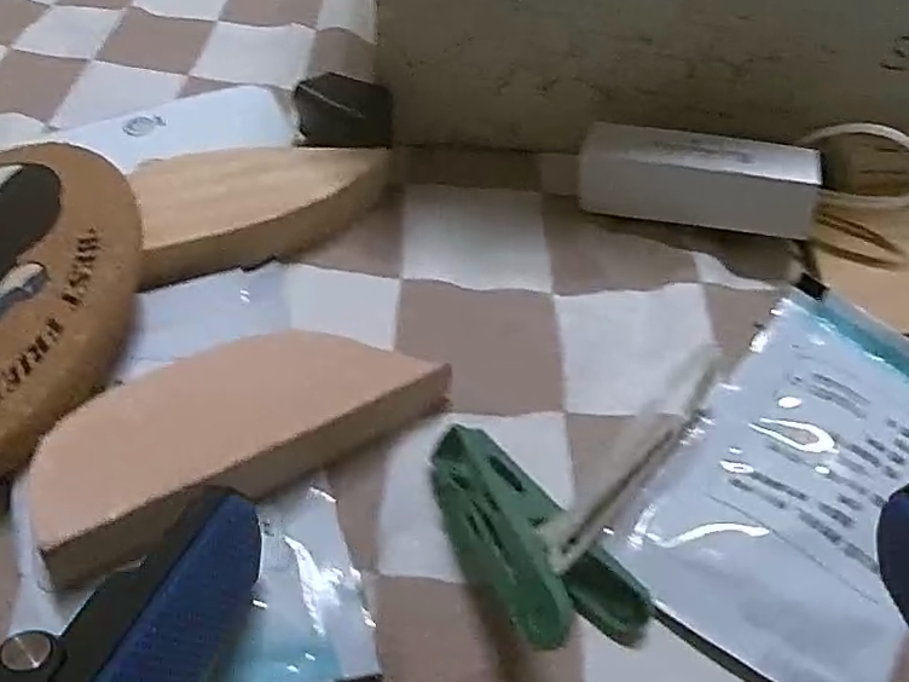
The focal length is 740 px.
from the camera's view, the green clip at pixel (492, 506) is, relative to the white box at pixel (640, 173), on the left.
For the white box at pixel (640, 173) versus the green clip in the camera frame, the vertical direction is up.
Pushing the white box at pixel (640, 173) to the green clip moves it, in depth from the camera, closer
